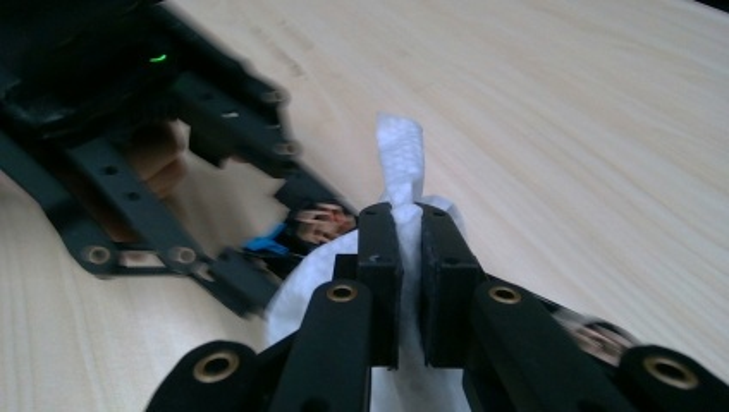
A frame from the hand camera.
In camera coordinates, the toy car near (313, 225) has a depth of 131 mm.
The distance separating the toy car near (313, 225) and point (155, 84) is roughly 72 mm.
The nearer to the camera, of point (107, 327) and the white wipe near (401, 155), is the white wipe near (401, 155).
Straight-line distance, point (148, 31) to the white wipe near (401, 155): 99 mm.
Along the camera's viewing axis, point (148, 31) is 128 mm out.
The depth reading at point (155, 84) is 127 mm.
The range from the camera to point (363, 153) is 237 mm.
